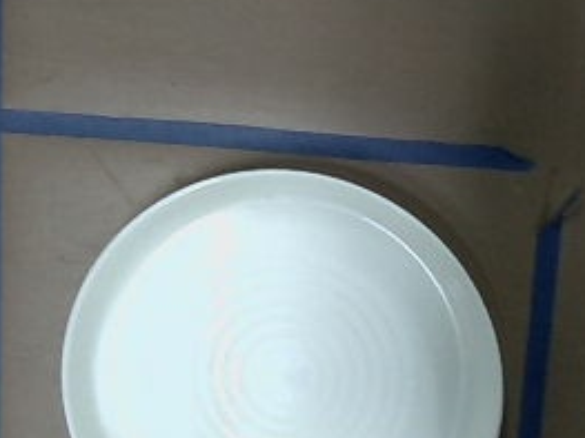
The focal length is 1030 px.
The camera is 42.6 cm above the work surface.
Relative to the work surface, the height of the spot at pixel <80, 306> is 1.7 cm.
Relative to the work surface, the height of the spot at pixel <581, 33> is 0.0 cm.
